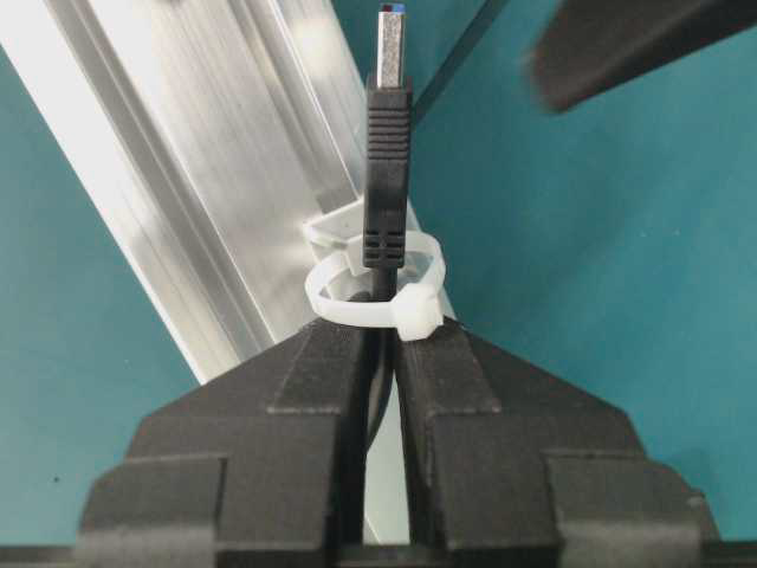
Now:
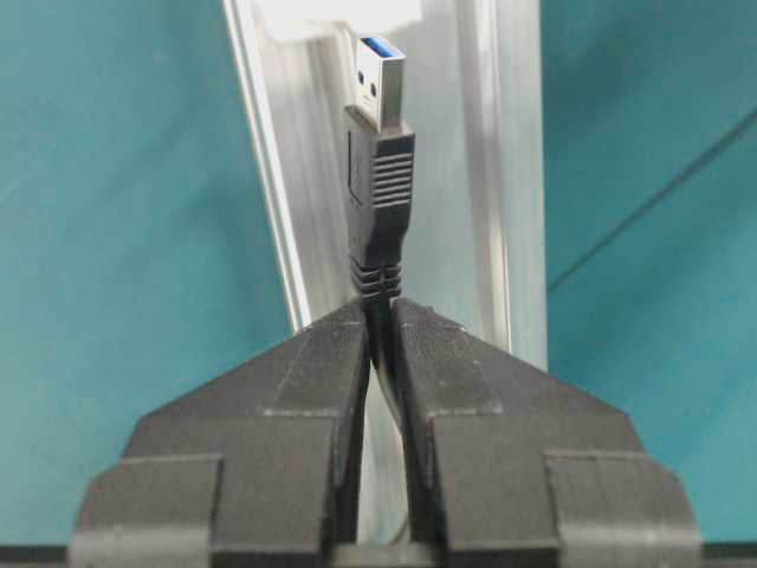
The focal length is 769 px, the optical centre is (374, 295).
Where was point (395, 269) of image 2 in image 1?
moved
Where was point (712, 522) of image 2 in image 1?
[717, 374]
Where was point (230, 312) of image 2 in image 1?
[23, 216]
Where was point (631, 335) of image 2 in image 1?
[516, 156]
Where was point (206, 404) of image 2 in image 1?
on the gripper
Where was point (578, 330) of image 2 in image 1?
[449, 162]
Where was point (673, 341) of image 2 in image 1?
[573, 154]
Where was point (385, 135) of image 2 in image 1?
moved
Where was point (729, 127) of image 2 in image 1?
out of view
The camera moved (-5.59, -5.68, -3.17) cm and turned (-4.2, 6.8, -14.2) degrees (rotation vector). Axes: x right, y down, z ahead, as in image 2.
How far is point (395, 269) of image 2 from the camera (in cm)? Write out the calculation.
Same point in image 1: it moved, so can't triangulate
Depth ≈ 14.7 cm
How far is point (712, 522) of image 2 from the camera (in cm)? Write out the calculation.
Same point in image 1: (717, 374)
Lens distortion: small
Without the rotation = (717, 374) rotated by (4.2, -6.8, 14.2) degrees = (590, 382)
Shift in y = 382 − 522 = -140 px
Pixels from centre = 382 − 295 = 87 px
Depth = (focal length × move down − pixels from centre × move ahead) ÷ shift = (769 × (-5.68) − 87 × (-3.17)) ÷ (-140) = (-4367.92 − (-275.79)) ÷ (-140) = -4092.13 ÷ (-140) = 29.2 cm
